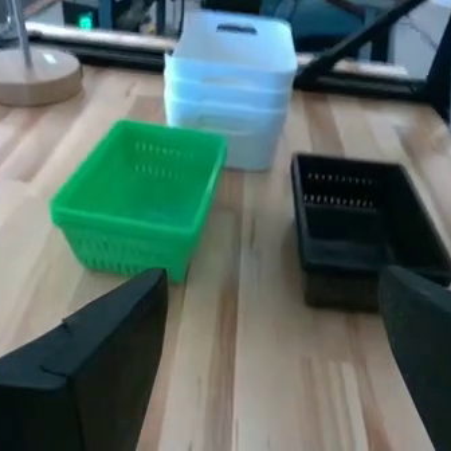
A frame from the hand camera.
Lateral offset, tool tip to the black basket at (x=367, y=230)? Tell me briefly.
It comes to 4.7 in to the right.
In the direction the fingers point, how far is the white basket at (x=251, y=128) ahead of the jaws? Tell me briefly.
15.1 in along the approach axis.
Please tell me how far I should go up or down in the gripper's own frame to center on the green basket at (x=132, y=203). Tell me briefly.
Shift 3.4 in down.
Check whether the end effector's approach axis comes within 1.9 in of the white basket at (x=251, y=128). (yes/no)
yes
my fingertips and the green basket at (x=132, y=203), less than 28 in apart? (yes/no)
yes
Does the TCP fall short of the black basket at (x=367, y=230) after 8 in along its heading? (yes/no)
yes
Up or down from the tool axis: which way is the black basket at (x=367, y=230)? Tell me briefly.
Move down.
